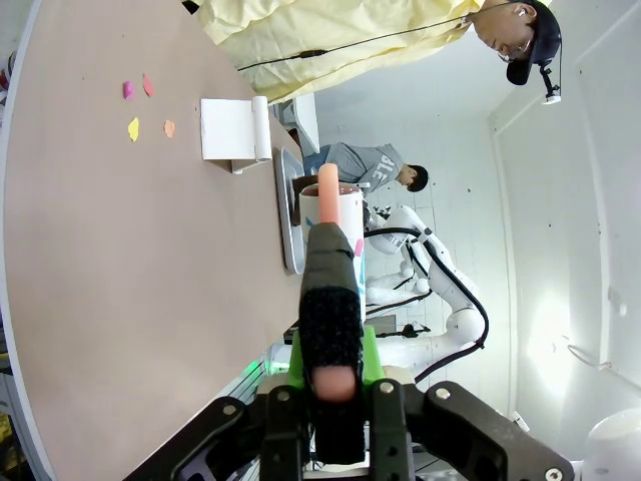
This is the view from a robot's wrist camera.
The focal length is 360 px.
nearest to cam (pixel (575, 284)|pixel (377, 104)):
pixel (575, 284)
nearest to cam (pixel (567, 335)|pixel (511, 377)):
pixel (567, 335)
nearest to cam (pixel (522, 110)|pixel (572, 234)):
pixel (572, 234)
